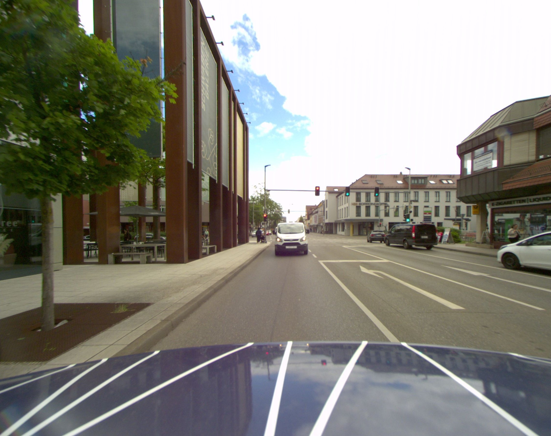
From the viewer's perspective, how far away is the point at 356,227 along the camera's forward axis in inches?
1996

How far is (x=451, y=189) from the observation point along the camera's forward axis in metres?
46.3

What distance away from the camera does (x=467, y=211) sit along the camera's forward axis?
45.8 m

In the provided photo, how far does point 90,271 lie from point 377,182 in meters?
52.0

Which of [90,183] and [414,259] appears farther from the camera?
[414,259]

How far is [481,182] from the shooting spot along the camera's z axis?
1367 centimetres

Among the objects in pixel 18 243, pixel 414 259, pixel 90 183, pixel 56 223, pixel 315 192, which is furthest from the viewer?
pixel 315 192

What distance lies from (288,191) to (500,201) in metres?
17.2

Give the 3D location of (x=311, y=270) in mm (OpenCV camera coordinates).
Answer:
(1493, 2134, 8739)

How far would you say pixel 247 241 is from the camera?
80.5 feet

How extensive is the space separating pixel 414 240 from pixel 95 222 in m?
17.5

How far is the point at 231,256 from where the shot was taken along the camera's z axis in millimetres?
13117

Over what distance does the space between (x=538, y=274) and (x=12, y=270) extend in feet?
54.8

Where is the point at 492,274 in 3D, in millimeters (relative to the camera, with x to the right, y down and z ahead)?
(7988, 2053, 7494)

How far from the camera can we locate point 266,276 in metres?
7.91

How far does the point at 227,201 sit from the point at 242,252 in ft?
15.6

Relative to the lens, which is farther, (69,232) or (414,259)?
(414,259)

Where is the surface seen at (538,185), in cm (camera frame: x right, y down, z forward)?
(1326, -164, 1034)

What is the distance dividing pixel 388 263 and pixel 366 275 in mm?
3561

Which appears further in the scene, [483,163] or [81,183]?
[483,163]

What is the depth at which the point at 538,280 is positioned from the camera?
6.54 meters

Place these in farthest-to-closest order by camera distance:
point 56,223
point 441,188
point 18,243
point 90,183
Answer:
point 441,188 → point 56,223 → point 18,243 → point 90,183

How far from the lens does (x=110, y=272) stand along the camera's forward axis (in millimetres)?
8413
